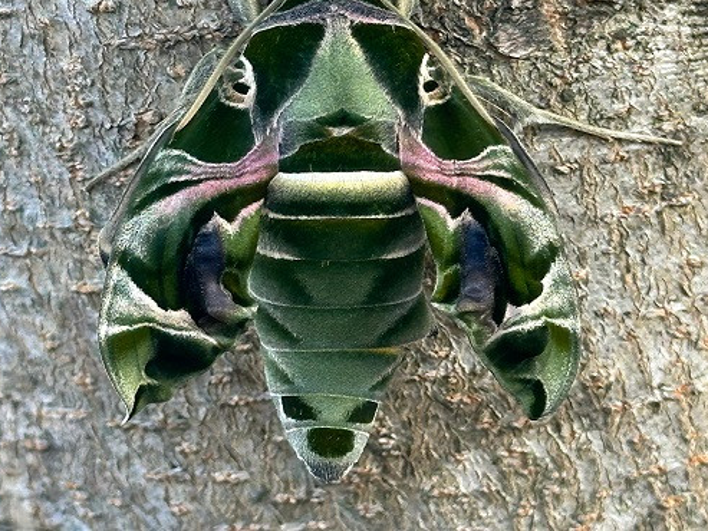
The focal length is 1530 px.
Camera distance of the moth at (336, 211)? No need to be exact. As far as I can tell, the moth at (336, 211) is 16 cm from the camera.
